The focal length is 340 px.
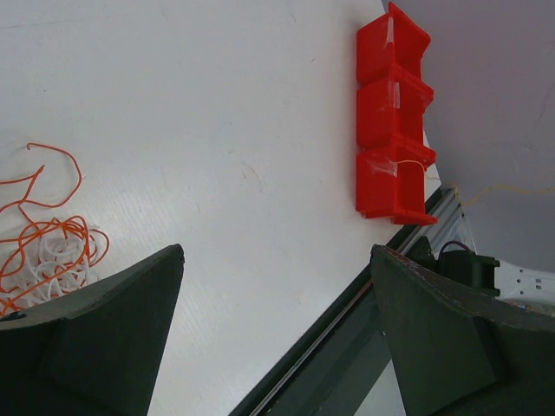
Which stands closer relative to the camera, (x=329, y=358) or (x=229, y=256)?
(x=229, y=256)

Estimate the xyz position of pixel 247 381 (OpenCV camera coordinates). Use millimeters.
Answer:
(-39, 203, 409)

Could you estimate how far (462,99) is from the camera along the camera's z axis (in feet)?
2.402

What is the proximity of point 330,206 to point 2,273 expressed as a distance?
407 mm

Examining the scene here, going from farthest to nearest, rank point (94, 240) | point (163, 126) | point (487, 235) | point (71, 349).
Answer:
point (487, 235) → point (163, 126) → point (94, 240) → point (71, 349)

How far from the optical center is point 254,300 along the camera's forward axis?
1.399 feet

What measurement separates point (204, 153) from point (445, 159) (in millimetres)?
646

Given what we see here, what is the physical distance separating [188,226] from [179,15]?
249 mm

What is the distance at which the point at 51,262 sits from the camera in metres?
0.290

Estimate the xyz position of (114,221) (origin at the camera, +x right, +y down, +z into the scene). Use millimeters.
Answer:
(-161, 8, 330)

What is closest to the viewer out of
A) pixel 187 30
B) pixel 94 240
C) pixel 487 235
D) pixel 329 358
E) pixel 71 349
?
pixel 71 349

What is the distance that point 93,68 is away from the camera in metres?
0.329

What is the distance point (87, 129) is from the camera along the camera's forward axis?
321 millimetres

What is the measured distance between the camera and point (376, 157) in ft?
1.796

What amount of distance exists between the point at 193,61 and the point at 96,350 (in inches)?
15.40

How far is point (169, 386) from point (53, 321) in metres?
0.329

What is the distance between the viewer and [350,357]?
527mm

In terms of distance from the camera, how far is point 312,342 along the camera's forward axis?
0.487 meters

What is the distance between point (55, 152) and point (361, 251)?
450 mm

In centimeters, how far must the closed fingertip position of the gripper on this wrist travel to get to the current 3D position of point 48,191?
25.3

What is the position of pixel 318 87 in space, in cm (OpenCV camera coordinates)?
(6.2, -20.3, 54.4)

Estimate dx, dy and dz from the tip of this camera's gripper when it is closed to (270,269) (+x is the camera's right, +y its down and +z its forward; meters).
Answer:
(-0.011, 0.056, 0.298)

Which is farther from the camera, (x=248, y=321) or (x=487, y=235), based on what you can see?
(x=487, y=235)

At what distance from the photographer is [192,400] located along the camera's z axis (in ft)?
1.193

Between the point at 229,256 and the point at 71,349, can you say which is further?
the point at 229,256

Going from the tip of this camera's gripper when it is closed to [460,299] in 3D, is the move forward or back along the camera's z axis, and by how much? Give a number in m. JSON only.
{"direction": "back", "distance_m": 0.064}

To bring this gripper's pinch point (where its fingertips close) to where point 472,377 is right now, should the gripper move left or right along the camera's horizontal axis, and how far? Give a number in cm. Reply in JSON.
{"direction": "right", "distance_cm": 4.2}
